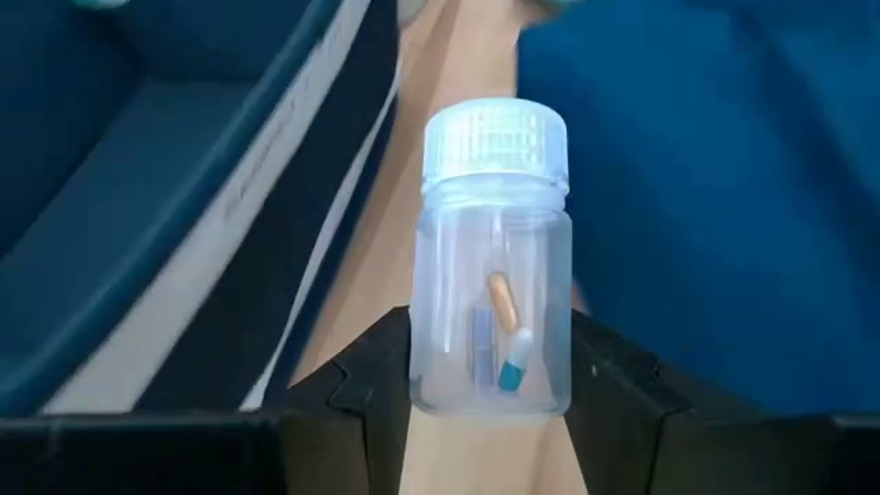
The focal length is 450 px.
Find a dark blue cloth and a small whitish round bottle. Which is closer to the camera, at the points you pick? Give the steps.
Dark blue cloth: at (712, 94), depth ≈ 15.3 cm
Small whitish round bottle: at (490, 308), depth ≈ 8.3 cm
Depths: 8.3 < 15.3
Closer to the camera: small whitish round bottle
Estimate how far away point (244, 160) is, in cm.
13.3
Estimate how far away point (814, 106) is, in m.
0.13
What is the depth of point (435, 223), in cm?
8.6
